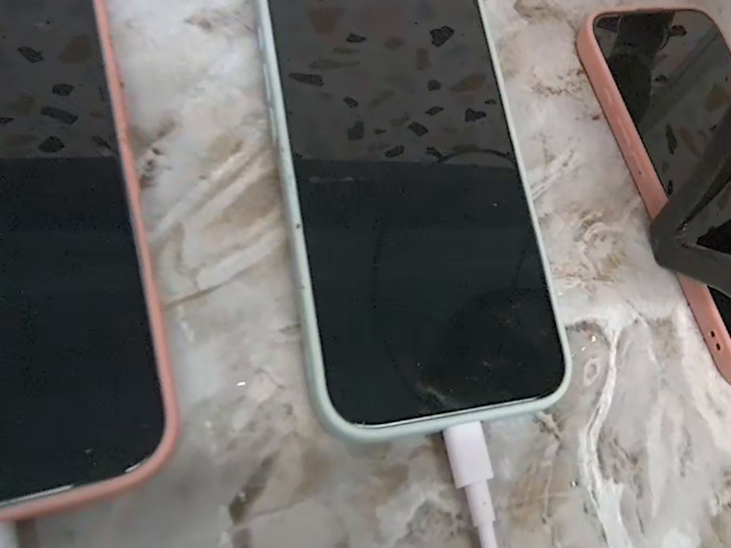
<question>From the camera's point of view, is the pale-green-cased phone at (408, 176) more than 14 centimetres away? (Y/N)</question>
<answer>Y.</answer>
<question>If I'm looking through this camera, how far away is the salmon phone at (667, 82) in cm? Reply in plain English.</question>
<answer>In this image, the depth of the salmon phone at (667, 82) is roughly 24.6 centimetres.</answer>
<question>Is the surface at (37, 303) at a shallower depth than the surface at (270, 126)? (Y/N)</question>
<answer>Y.</answer>
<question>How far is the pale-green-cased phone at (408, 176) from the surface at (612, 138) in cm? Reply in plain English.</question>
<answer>Taking depth into account, the pale-green-cased phone at (408, 176) and the surface at (612, 138) are 9.0 centimetres apart.</answer>
